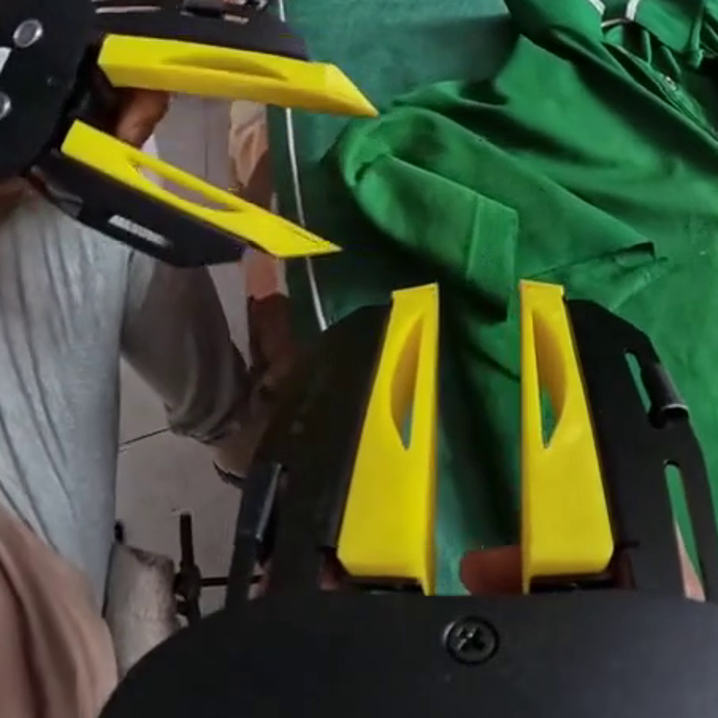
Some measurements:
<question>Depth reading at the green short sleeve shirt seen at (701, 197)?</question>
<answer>23.0 cm.</answer>
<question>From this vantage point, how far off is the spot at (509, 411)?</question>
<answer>21.4 cm.</answer>
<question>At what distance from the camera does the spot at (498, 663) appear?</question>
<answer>4.5 cm.</answer>
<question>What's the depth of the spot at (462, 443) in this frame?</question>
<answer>22.1 cm.</answer>
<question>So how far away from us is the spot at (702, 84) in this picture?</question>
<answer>25.3 cm.</answer>
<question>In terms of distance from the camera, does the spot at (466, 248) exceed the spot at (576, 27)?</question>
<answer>Nope.</answer>
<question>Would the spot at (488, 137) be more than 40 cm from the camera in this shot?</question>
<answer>Nope.</answer>
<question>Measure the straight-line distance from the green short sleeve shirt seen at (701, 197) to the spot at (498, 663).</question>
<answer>32.1 cm.</answer>
